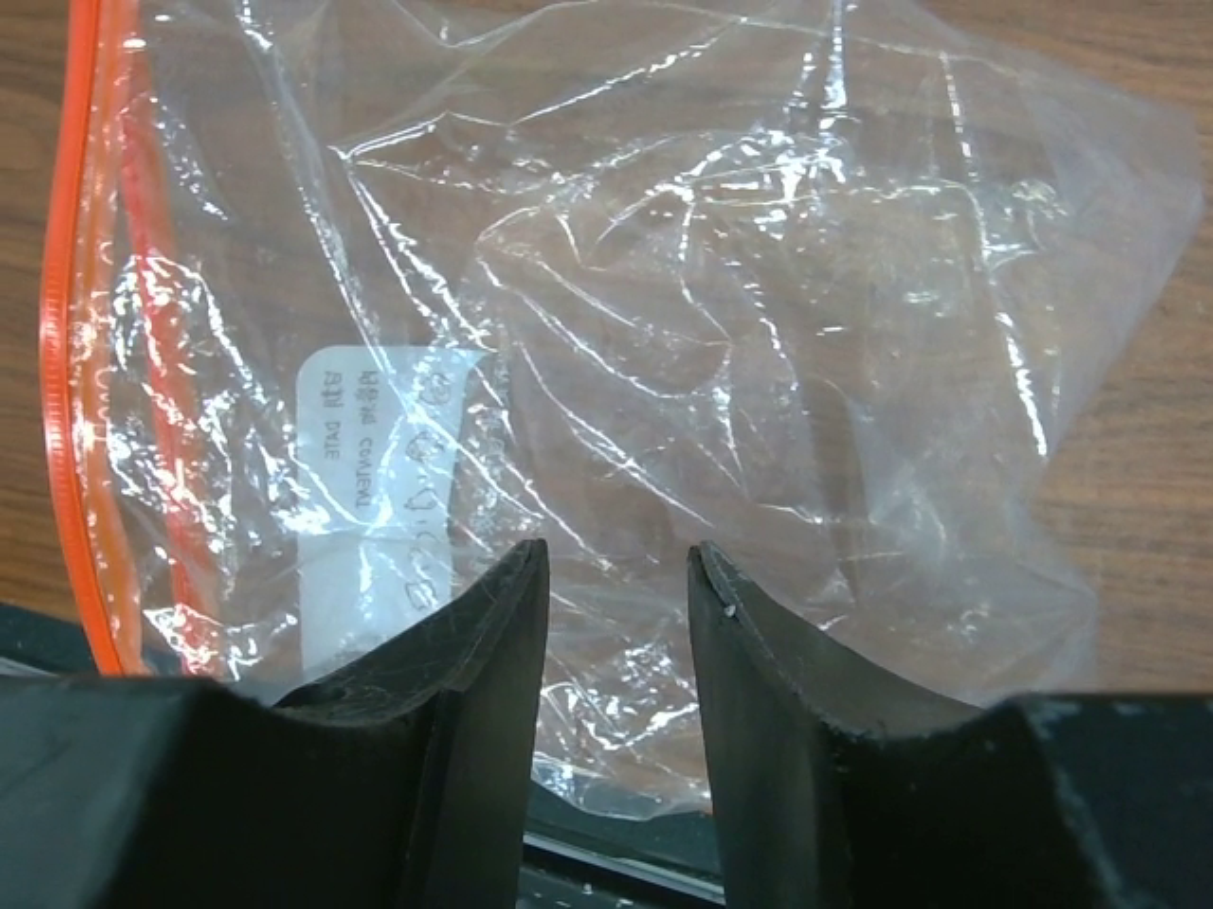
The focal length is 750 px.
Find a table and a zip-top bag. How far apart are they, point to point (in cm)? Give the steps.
Table: pixel (1147, 474), depth ≈ 20.1 cm
Zip-top bag: pixel (759, 322), depth ≈ 21.7 cm
Offset across the image ≈ 11.2 cm
Depth offset = 21.7 - 20.1 = 1.6 cm
Total distance = √(offset across the image² + depth offset²) = √(11.2² + 1.6²) = 11.3 cm
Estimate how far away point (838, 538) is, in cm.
22.1
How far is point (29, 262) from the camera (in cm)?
27.0
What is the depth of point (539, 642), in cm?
13.8
